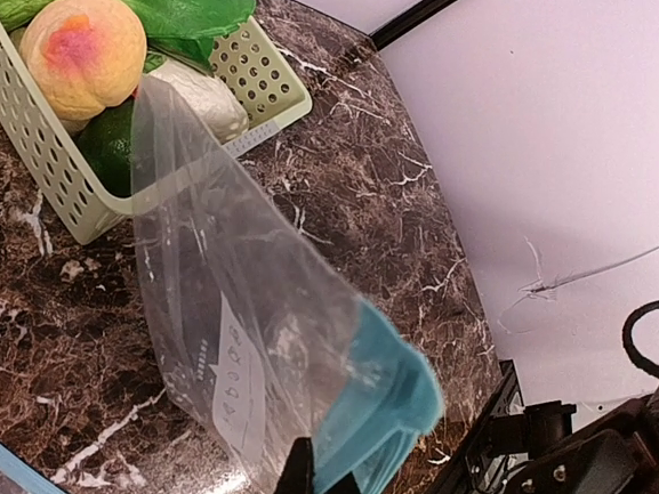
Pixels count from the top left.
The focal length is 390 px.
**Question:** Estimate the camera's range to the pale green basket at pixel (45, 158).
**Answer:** approx. 0.173 m

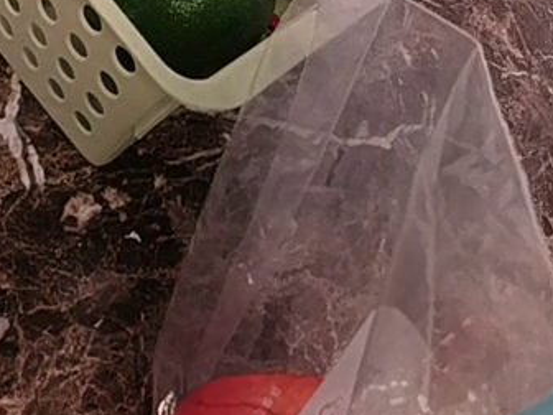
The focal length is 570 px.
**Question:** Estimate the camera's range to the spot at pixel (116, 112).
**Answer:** approx. 0.163 m

